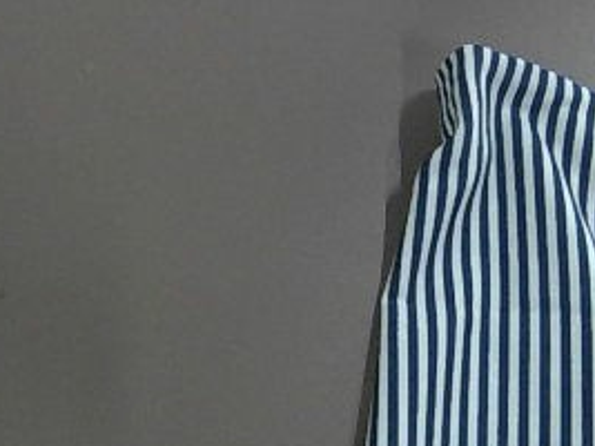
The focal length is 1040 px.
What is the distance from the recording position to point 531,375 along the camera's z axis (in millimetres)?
327

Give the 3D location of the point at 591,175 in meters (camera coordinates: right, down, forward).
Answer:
(0.099, -0.016, 0.355)

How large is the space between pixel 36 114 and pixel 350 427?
14.2 cm

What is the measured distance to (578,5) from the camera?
393 millimetres

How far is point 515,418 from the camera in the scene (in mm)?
322

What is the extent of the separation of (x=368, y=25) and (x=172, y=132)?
0.083 m

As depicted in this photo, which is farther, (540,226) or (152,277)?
(540,226)

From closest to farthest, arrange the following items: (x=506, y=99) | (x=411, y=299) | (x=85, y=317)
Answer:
(x=85, y=317)
(x=411, y=299)
(x=506, y=99)

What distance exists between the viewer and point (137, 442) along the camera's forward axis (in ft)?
0.995

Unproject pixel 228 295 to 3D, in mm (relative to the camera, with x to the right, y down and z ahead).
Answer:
(-22, 23, 325)

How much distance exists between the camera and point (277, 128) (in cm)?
35.0

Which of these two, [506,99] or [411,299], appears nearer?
[411,299]

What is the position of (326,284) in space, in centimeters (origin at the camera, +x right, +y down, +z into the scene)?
(0.9, 2.0, 33.3)

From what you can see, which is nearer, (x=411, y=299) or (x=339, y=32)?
(x=411, y=299)

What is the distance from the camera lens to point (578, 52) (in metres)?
0.385

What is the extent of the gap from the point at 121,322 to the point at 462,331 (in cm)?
10.7

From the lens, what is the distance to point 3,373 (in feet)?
0.994

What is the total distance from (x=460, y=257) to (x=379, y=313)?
0.033 metres

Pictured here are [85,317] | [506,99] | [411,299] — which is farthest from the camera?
[506,99]

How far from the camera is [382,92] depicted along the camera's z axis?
0.363 meters

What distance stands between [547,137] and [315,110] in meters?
0.079

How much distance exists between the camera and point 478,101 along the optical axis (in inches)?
14.03

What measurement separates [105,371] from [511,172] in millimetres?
149
